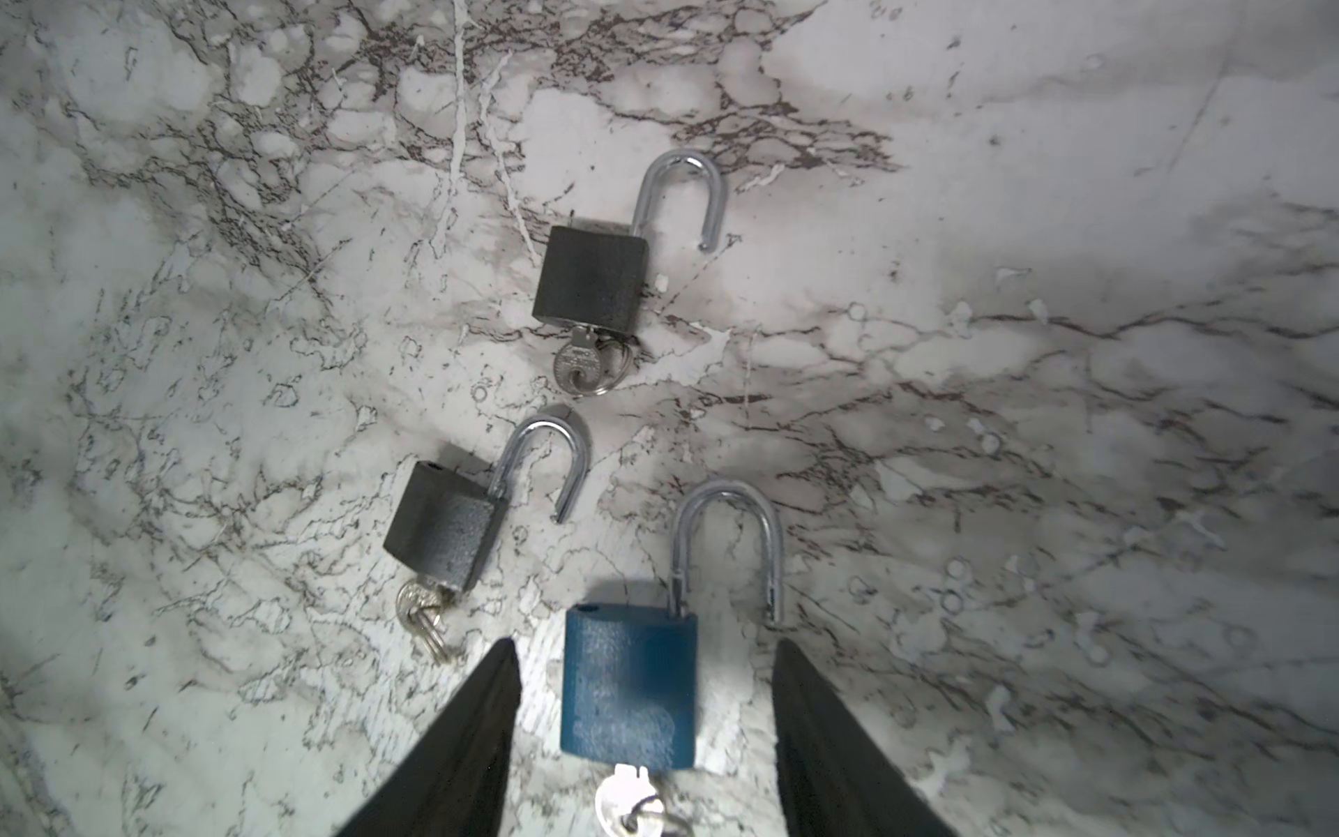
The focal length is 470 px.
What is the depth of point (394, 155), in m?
0.180
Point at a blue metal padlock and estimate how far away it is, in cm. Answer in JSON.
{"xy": [630, 655], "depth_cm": 12.6}
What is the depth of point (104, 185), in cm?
21.6
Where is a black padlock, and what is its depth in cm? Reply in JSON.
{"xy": [593, 274], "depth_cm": 14.3}
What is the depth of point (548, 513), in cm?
15.0
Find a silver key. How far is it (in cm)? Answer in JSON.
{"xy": [630, 806], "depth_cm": 13.4}
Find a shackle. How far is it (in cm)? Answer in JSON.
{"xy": [718, 489], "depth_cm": 13.7}
